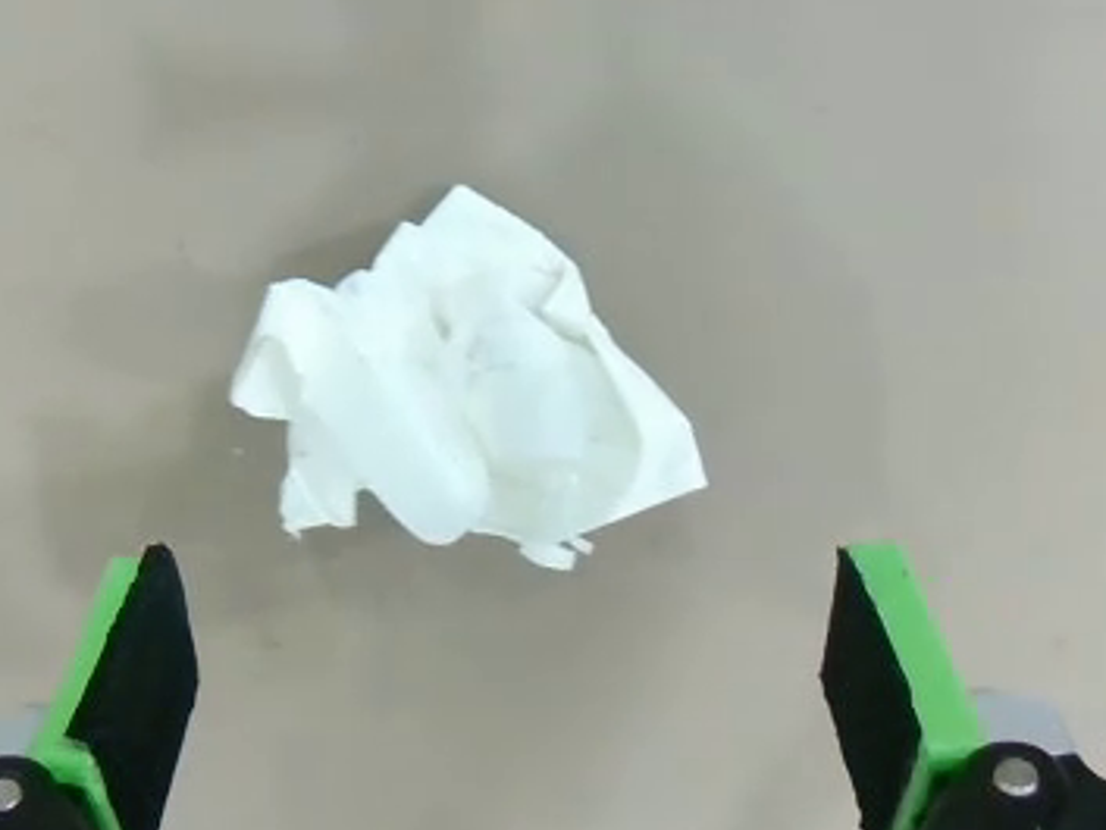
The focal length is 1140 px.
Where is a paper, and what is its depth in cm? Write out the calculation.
Pixel: (452, 386)
Endpoints: (280, 502), (603, 329)
Span in pixels = √((603 − 280)² + (502 − 329)²) = 366 px
Physical span ≈ 5.9 cm
Depth = focal length × physical span ÷ span in pixels = 1140 × 5.9 ÷ 366 = 18.4 cm
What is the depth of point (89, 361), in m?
0.191
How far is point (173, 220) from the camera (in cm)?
18.9
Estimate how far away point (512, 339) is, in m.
0.177
